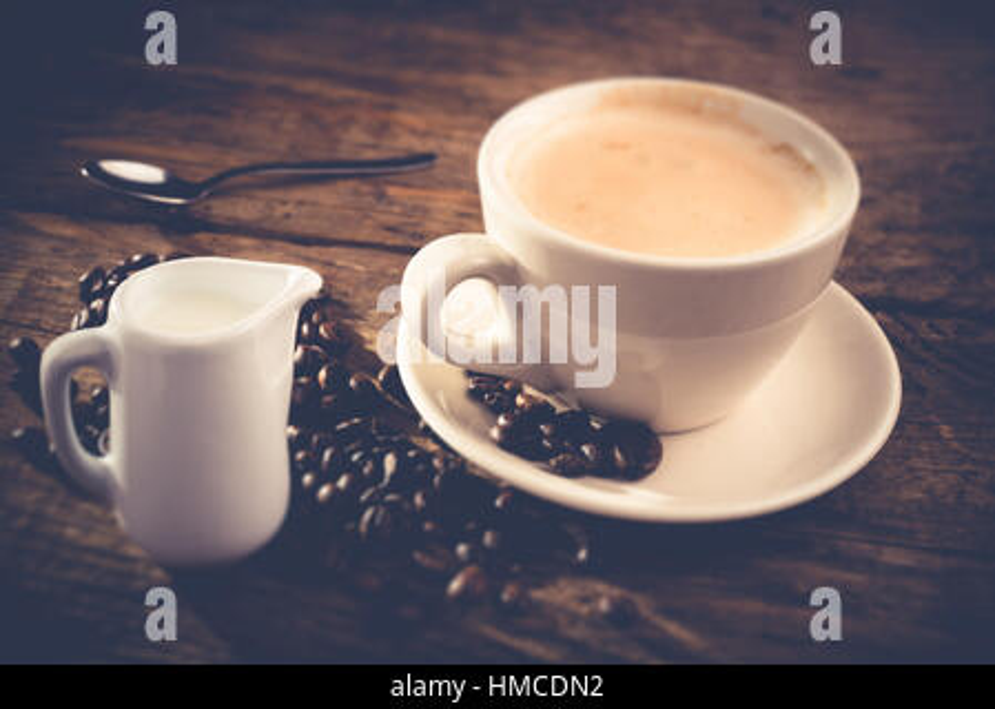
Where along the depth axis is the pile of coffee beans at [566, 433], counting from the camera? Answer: Somewhere near 41.3 cm.
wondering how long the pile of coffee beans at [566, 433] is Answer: I'd say 5.8 cm.
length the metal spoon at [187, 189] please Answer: close to 12.8 cm
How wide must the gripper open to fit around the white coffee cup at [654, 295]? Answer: Just about 9.5 cm.
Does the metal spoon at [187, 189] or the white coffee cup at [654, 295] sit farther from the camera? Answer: That's the metal spoon.
